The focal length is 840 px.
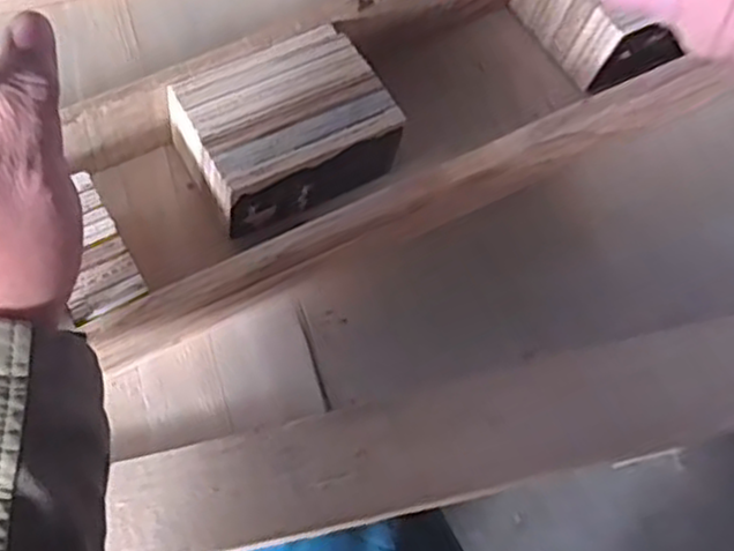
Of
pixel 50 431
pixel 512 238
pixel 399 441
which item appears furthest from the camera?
pixel 512 238

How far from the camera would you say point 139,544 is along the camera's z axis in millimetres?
431

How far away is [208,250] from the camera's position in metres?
0.526

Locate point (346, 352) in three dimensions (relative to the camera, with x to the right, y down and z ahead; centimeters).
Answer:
(-1.6, 4.6, 51.9)

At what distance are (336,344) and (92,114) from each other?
0.207m

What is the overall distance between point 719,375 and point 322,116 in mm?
275

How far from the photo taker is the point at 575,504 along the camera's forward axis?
1.162m

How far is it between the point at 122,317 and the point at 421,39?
12.31 inches

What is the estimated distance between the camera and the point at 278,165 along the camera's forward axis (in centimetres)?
50.3

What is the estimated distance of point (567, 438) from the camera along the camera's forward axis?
531 mm

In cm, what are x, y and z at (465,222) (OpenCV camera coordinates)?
(5.9, -3.6, 58.9)

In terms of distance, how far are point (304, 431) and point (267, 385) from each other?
0.043 m

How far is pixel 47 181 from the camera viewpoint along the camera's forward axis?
268mm

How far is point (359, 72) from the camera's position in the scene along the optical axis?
53.9cm

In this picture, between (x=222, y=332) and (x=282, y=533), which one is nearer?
(x=282, y=533)

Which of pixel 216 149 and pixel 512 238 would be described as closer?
pixel 216 149

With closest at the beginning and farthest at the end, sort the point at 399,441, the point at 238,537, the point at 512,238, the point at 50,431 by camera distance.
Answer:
the point at 50,431, the point at 238,537, the point at 399,441, the point at 512,238

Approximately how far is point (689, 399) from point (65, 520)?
39.7 cm

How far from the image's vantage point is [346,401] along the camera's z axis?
0.504 metres

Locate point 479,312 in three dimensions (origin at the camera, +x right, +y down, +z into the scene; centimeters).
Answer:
(6.2, 2.2, 54.9)

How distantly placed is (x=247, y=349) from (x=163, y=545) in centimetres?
12.7

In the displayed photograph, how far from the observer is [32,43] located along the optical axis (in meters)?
0.279

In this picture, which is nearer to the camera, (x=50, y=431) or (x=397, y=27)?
(x=50, y=431)
